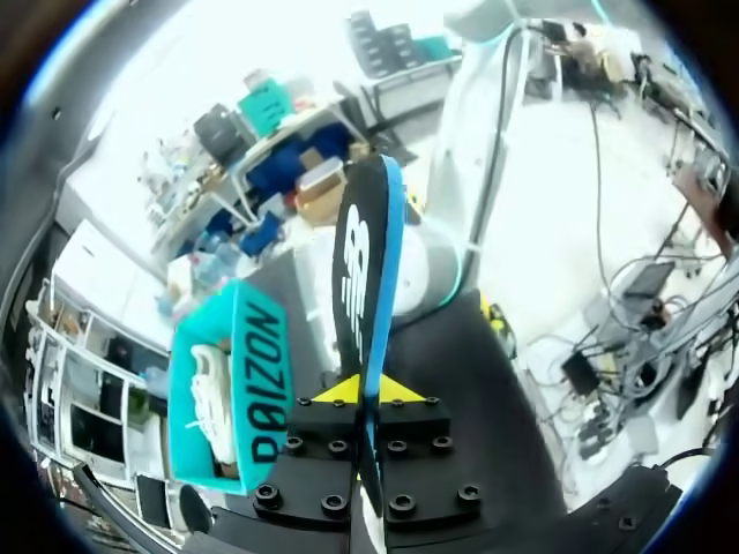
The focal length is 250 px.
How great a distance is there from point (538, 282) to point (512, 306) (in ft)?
0.701

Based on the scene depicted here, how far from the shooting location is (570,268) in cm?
99.8

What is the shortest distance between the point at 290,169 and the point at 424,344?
7.630ft

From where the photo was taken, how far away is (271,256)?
6.491ft

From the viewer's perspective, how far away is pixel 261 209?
7.415 ft

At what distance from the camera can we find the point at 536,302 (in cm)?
101.2

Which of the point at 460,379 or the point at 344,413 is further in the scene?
the point at 460,379

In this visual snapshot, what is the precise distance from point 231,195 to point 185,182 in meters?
0.686

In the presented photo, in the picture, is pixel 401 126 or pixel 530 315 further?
pixel 401 126

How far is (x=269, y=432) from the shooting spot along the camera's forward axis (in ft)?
1.077

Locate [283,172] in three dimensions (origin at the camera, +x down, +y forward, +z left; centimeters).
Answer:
(-111.2, 216.7, 87.6)

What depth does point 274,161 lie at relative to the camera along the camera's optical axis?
2050mm

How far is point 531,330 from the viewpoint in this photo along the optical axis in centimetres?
95.3

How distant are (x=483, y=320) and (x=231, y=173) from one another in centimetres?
232.6

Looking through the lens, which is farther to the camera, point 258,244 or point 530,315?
point 258,244

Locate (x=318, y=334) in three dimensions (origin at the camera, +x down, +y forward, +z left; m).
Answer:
(0.107, 0.497, 0.110)

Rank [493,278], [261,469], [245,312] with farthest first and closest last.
1. [493,278]
2. [245,312]
3. [261,469]

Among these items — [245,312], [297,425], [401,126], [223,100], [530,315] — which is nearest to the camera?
[297,425]

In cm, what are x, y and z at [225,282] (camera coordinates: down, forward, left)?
(-0.9, 205.3, 139.2)

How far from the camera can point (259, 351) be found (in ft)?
1.341

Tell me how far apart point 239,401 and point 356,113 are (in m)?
2.204

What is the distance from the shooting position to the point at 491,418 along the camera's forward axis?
0.294 m

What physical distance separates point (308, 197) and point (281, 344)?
179.7 centimetres
